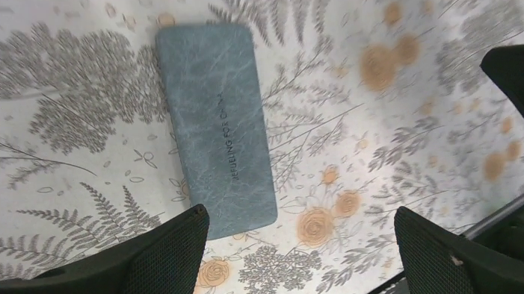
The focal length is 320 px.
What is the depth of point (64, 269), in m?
0.080
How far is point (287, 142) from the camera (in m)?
0.299
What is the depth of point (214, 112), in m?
0.235
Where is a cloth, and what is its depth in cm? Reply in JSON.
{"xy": [397, 129], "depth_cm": 34.6}
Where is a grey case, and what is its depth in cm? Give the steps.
Pixel: (205, 52)
Endpoints: (201, 25), (236, 233)
Size in the image = sqrt((236 - 201)**2 + (233 - 25)**2) = 211 px
Actual size ~ 15.6 cm
Depth = focal length * actual size / size in the image = 320 * 15.6 / 211 = 23.7 cm
